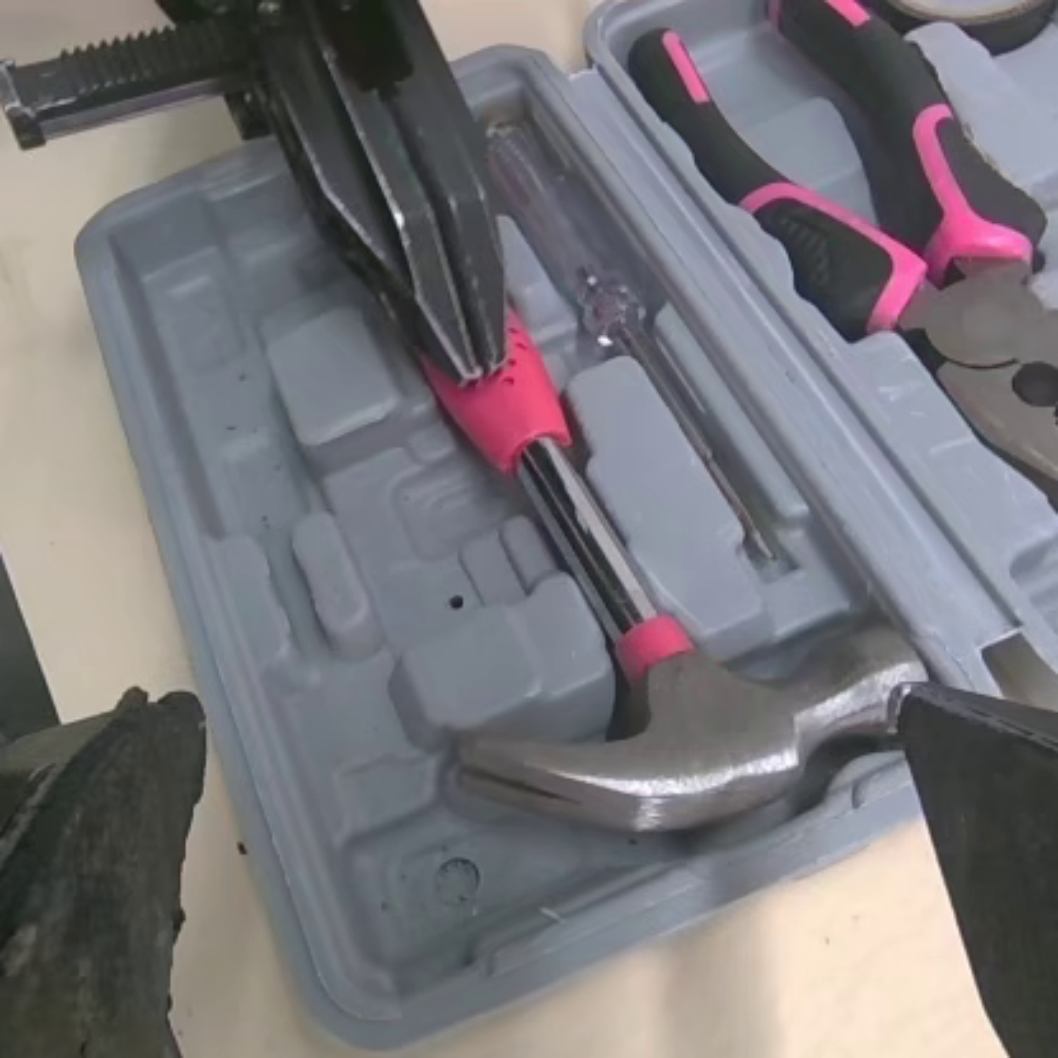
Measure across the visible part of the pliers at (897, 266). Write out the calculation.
Actual size ≈ 4.6 cm
Edges: (829, 322), (1005, 180)
Size in the image = √((1005 − 829)² + (322 − 180)²) = 226 px
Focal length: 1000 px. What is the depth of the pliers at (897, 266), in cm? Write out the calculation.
Distance = focal length × actual size / size in the image = 1000 × 4.6 / 226 = 20.4 cm
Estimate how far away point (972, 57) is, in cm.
22.1
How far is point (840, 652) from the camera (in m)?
0.169
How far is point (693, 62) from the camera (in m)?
0.243
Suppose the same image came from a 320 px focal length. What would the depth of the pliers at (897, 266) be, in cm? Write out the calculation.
Distance = focal length × actual size / size in the image = 320 × 4.6 / 226 = 6.5 cm
